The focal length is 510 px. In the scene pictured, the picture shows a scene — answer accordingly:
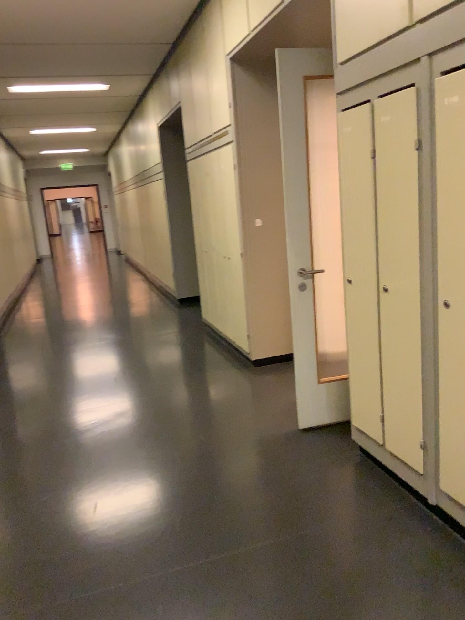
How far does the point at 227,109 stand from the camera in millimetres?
3816

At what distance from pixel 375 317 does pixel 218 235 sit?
2308 mm

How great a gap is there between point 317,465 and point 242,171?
90.6 inches

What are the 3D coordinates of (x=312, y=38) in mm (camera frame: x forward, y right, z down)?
(3371, 531, -1732)

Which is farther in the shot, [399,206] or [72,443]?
[72,443]

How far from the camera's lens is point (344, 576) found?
1.93 metres

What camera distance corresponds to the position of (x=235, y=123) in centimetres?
386

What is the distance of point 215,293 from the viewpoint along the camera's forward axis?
15.9 ft

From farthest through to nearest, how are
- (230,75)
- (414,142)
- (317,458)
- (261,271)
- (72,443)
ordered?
(261,271)
(230,75)
(72,443)
(317,458)
(414,142)

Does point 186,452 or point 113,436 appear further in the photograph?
point 113,436

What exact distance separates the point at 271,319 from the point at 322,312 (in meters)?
1.40

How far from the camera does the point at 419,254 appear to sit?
198 cm

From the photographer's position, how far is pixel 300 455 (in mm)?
2836

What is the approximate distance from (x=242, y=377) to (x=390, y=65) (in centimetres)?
268

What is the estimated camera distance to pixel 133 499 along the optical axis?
8.34ft

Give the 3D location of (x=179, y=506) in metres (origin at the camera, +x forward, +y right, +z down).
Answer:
(2.45, -0.25, 0.97)

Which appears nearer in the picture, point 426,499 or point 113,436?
point 426,499

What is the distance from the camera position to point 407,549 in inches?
80.3

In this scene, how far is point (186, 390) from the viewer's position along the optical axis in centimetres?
395

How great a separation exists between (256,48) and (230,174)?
90 centimetres

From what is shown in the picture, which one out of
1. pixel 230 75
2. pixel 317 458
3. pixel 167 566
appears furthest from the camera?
pixel 230 75

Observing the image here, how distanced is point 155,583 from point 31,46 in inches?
189

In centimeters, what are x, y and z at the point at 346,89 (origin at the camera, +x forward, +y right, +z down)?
(233, 52, -97)
